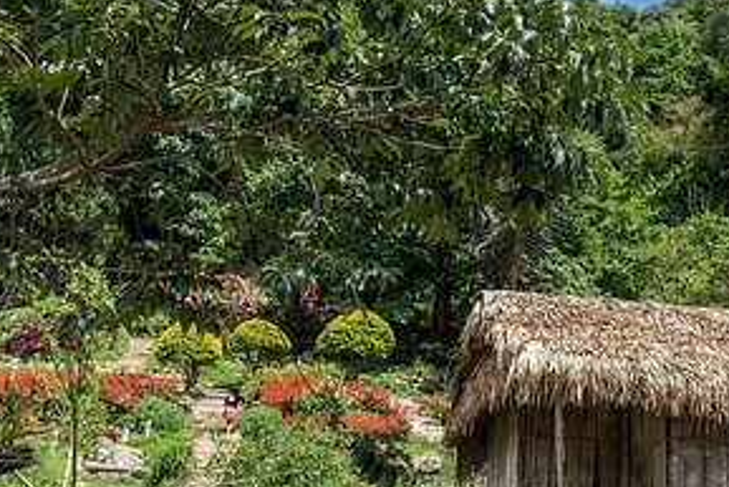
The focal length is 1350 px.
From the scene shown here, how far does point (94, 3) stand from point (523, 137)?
161 cm

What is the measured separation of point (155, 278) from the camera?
572 centimetres

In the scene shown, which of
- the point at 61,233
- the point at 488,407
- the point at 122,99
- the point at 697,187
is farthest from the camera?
the point at 697,187

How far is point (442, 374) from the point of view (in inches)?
1112

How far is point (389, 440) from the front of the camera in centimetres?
2038

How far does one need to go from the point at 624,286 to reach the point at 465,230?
2500cm

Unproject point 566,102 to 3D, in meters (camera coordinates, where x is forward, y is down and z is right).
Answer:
(4.87, -0.51, 0.73)

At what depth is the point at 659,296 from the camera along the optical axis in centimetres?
2953

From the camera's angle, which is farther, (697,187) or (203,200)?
(697,187)

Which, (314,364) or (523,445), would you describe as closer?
(523,445)

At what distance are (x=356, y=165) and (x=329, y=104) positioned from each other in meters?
0.96

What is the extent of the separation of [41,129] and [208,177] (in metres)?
0.79

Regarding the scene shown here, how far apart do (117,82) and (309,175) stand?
1.28 meters

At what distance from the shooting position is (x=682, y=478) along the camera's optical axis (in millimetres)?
17708

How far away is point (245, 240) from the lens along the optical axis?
599 centimetres

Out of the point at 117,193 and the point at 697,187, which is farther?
the point at 697,187

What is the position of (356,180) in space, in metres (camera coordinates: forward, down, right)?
(5.68, -0.27, -0.03)

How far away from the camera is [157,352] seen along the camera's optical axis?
935 inches

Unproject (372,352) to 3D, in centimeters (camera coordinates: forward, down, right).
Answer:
(2773, 220, 17)

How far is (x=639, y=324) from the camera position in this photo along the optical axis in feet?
59.5

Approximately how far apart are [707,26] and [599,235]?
14.5 metres

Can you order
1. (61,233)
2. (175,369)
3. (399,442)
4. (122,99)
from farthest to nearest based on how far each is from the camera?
(175,369) > (399,442) > (61,233) > (122,99)

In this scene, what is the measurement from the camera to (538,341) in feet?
56.2
